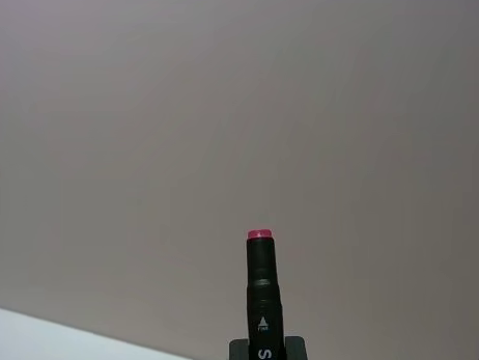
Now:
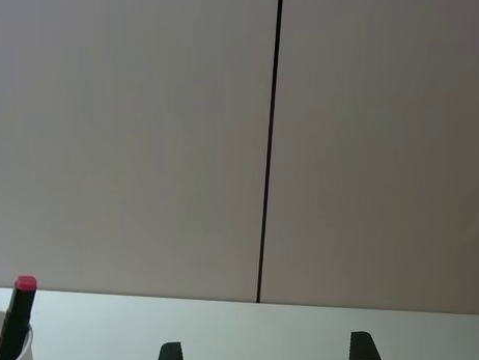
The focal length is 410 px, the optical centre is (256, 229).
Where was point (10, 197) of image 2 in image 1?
[214, 278]
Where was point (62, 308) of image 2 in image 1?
out of view
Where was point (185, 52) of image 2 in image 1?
[399, 149]
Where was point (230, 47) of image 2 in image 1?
[449, 143]
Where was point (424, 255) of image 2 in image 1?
out of view
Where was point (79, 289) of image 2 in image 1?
out of view
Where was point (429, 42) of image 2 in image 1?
out of view
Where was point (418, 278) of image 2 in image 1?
out of view
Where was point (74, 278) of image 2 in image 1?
out of view
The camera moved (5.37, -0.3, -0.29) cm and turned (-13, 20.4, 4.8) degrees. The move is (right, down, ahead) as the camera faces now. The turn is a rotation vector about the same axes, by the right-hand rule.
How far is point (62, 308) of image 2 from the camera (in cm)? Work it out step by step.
In image 1: out of view, so can't triangulate
Estimated depth: about 48.6 cm
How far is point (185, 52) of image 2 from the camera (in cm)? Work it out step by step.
In image 1: (399, 149)
Lens distortion: small
Without the rotation = (399, 149) rotated by (13, -20.4, -4.8) degrees = (241, 47)
Shift in x = 241 - 185 = 56 px
Pixels from centre = 241 - 256 = -15 px
Depth = (focal length * move right - pixels from centre * move ahead) / shift = (410 * 5.37 - (-15) * (-0.29)) / 56 = (2201.7 - 4.35) / 56 = 2197.35 / 56 = 39.2 cm
